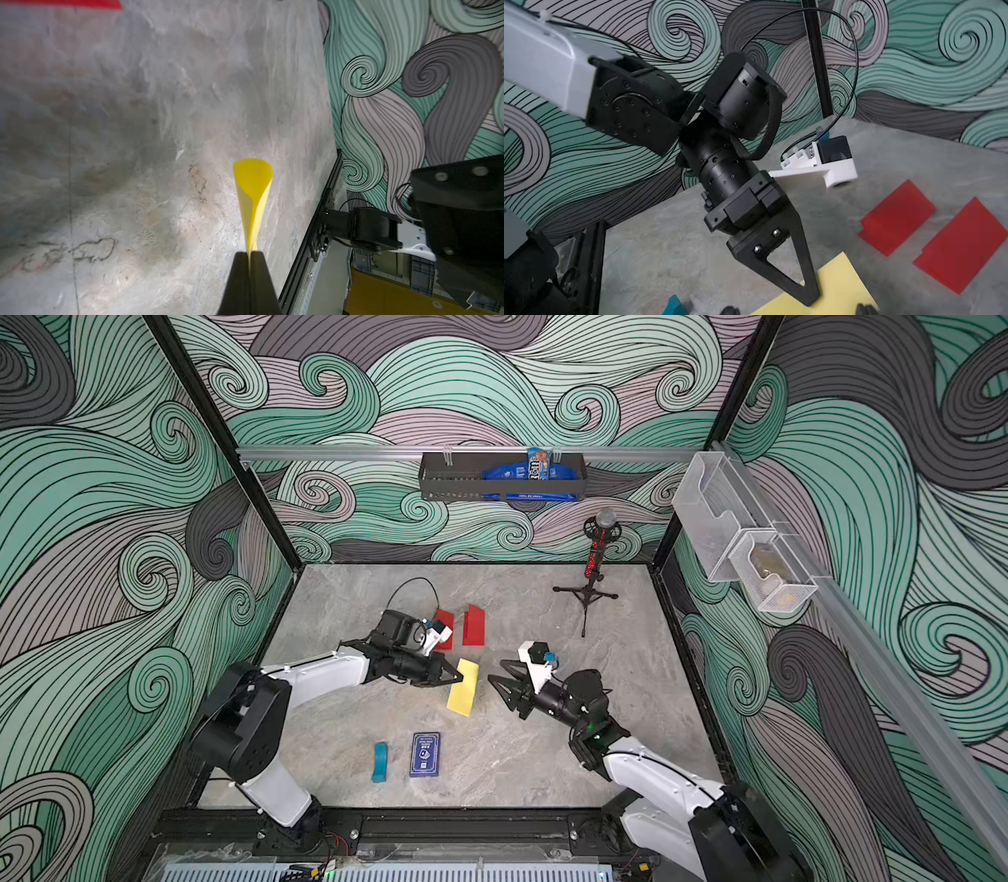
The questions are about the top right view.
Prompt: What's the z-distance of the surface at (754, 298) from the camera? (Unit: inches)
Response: The surface at (754, 298) sits about 13.6 inches away.

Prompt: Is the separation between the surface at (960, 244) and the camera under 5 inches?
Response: no

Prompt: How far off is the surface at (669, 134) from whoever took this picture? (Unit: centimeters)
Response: Estimated at 26.6 centimeters.

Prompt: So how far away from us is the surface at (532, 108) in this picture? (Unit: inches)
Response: Maybe 23.9 inches.

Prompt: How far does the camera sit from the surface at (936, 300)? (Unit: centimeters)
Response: Estimated at 24.9 centimeters.

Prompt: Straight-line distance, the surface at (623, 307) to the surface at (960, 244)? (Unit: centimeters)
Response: About 49.6 centimeters, straight-line.

